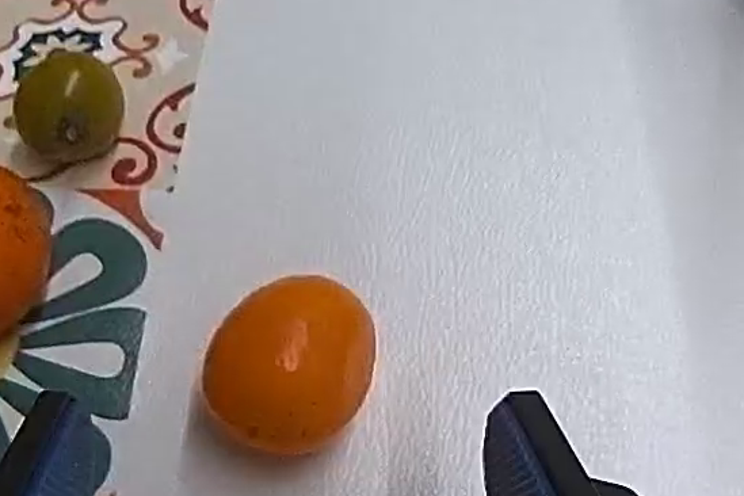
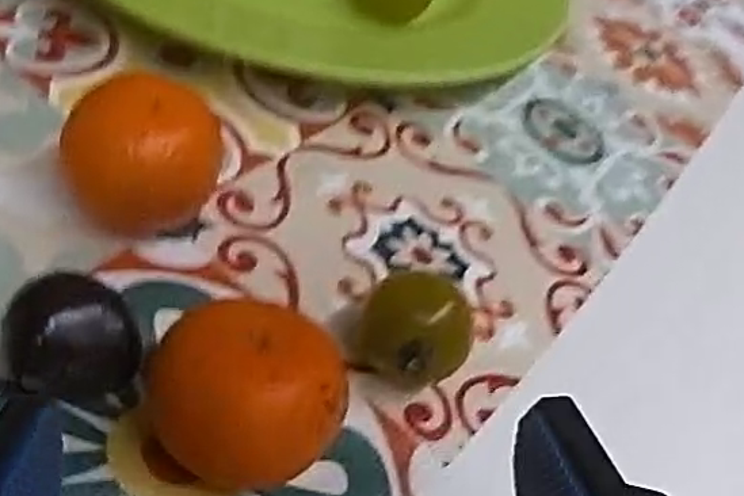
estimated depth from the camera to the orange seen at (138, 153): 18.8 cm.
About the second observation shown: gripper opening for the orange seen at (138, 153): 4.0 cm.
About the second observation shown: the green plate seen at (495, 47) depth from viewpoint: 27.2 cm.
